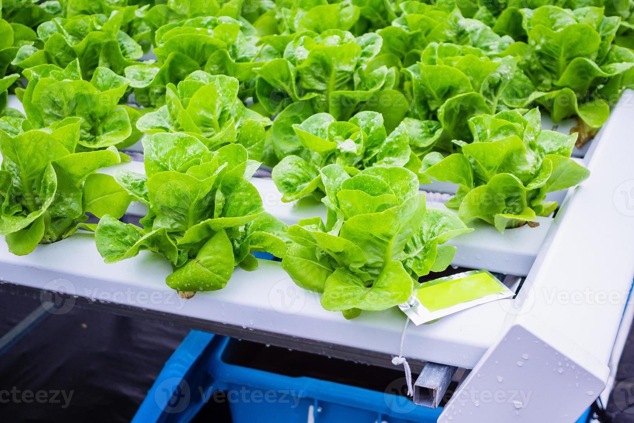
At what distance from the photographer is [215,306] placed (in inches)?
25.4

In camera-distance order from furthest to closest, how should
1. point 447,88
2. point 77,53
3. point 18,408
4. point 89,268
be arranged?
point 18,408 → point 77,53 → point 447,88 → point 89,268

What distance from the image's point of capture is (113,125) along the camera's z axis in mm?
870

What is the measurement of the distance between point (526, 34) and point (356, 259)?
0.80 m

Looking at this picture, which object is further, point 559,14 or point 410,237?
point 559,14

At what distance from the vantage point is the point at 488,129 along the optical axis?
0.73 metres

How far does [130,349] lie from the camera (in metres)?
1.42

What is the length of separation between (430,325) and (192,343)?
631 millimetres

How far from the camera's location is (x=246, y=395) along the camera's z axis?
1028 millimetres

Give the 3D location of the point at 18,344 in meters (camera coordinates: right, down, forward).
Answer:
(-0.78, 0.34, 1.40)

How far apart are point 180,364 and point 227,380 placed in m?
0.10

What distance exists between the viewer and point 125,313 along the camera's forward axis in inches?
28.5

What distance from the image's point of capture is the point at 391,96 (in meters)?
0.90

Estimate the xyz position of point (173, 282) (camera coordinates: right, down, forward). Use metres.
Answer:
(-0.17, 0.08, 0.63)

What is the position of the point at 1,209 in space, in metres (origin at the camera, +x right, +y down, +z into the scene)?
(-0.40, 0.00, 0.69)

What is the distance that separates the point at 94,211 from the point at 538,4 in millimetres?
973

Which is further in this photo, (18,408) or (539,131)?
(18,408)

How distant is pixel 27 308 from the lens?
1539mm

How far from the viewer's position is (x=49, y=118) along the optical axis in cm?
84

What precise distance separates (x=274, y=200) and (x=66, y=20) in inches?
25.8

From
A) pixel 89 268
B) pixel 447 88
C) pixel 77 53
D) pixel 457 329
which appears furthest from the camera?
pixel 77 53

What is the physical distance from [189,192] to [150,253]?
152mm

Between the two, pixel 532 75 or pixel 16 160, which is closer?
pixel 16 160
